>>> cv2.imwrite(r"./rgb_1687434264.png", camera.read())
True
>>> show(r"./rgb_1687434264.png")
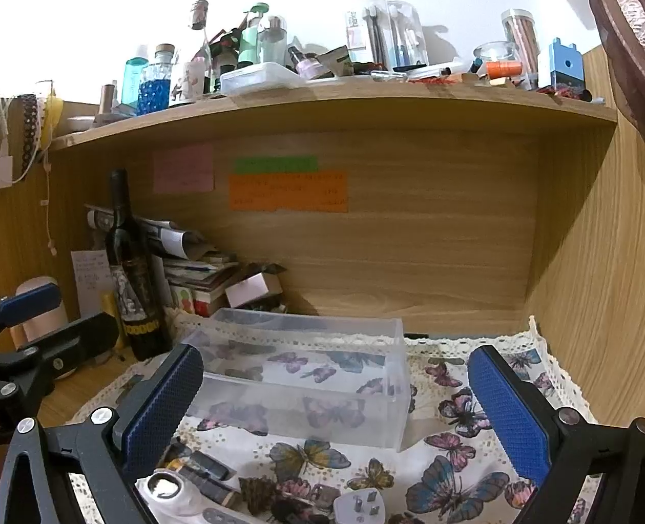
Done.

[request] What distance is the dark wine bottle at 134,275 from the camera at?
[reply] 39.5 cm from the camera.
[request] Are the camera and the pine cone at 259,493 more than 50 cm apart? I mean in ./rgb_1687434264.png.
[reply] No
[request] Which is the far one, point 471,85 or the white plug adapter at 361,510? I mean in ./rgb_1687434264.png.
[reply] Point 471,85 is the more distant one.
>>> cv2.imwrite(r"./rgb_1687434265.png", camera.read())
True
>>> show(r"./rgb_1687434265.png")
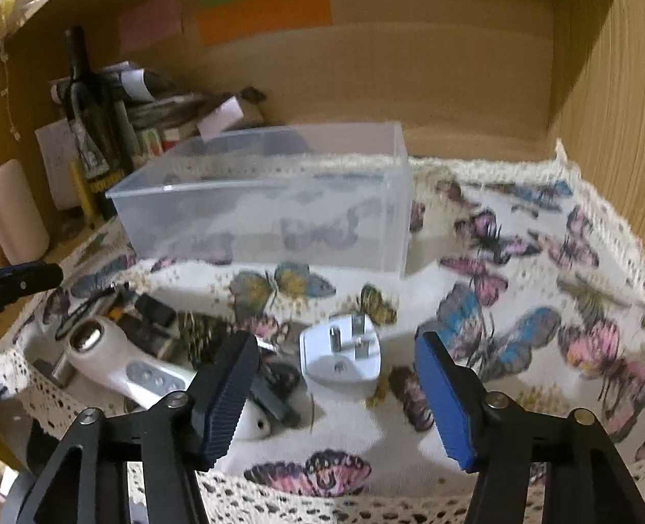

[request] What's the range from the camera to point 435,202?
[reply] 30.5 cm.
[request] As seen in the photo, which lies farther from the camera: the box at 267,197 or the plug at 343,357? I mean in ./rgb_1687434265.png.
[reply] It's the box.
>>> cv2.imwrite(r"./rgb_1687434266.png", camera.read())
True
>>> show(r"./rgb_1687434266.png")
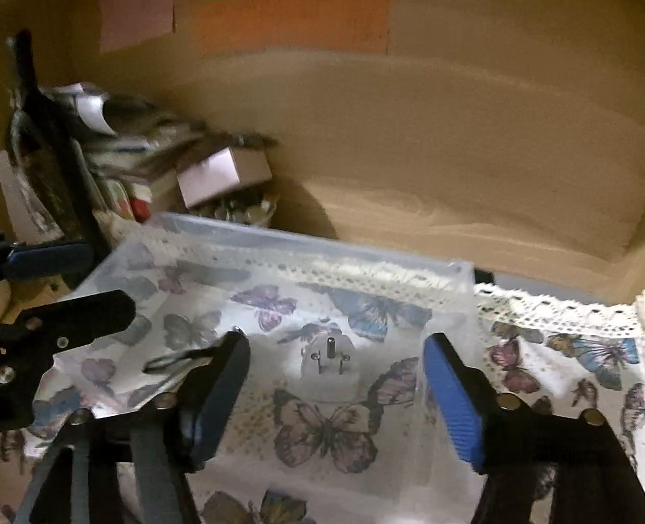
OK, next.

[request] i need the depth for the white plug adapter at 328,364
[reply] The white plug adapter at 328,364 sits about 18.6 cm away.
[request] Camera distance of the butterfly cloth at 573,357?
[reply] It's roughly 20.9 cm from the lens.
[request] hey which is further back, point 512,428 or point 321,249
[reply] The farther one is point 321,249.
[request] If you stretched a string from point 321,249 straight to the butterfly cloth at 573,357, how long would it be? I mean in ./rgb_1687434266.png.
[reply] 24.6 cm or so.
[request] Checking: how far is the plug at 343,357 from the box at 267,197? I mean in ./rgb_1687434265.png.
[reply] 12.1 cm or so.
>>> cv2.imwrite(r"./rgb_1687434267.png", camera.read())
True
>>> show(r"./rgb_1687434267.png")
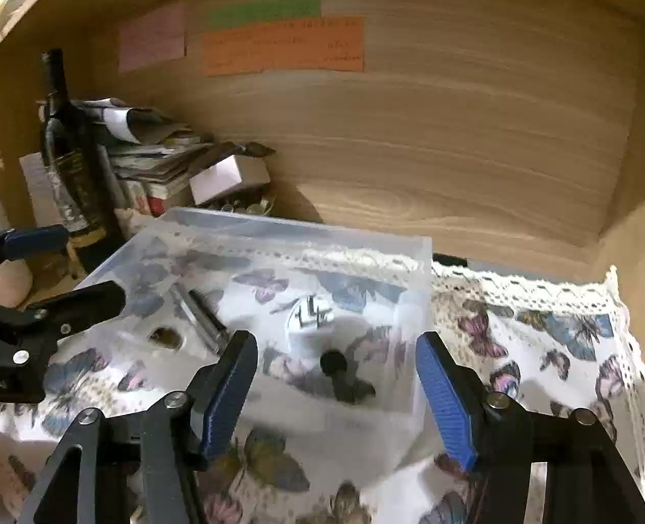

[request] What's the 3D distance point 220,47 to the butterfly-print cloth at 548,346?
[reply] The distance is about 48.4 cm.
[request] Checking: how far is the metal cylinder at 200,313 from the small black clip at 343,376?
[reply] Around 13.9 cm.
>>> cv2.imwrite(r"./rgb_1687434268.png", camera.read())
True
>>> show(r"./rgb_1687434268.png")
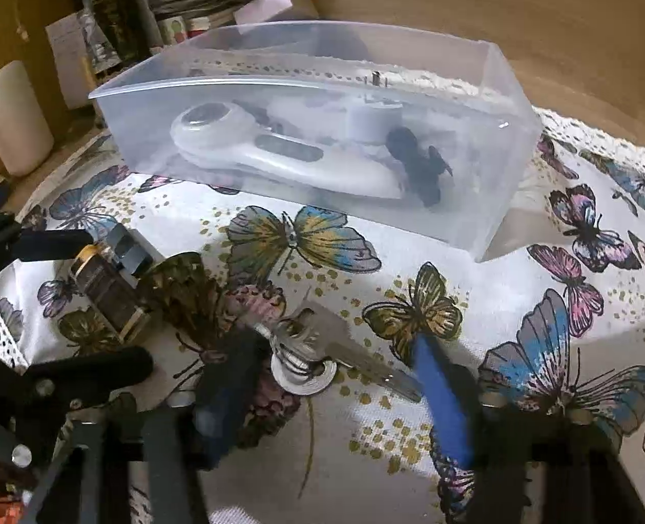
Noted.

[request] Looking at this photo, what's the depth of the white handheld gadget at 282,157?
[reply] 14.6 cm or so.
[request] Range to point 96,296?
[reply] 12.8 cm, roughly.
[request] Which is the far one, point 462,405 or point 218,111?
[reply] Point 218,111 is deeper.
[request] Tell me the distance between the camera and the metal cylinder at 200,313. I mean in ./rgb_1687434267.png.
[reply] Looks like 27.0 cm.
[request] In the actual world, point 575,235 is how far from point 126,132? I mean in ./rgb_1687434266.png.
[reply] roughly 48.5 cm
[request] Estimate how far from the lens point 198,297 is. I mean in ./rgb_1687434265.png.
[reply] I'd estimate 22.5 cm.
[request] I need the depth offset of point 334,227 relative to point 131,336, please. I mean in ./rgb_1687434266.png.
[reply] Something like 12.7 cm.
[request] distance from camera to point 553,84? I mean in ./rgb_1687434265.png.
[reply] Looks like 29.9 cm.
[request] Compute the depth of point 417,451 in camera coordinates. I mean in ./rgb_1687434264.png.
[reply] About 26.4 cm from the camera.
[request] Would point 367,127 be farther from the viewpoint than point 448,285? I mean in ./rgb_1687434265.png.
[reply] Yes
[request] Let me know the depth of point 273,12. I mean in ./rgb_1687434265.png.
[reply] Around 33.9 cm.
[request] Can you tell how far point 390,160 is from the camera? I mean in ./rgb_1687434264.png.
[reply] 46.0 cm from the camera.
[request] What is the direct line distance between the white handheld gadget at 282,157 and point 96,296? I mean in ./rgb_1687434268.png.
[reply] Estimated: 11.7 cm.
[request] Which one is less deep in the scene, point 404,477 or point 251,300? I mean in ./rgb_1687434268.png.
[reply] Looks like point 404,477.
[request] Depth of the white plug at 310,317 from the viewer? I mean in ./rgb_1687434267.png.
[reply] Maybe 22.9 cm.
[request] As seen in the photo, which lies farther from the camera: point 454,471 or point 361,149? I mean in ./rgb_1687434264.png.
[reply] Point 361,149 is farther.
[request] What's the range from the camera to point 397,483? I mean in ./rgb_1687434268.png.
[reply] The depth is 8.7 cm.
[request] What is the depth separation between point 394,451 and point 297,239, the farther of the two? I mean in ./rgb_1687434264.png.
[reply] My estimate is 25.7 cm.
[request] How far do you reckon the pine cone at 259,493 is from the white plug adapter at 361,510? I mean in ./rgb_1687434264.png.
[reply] Straight line: 9.1 cm.
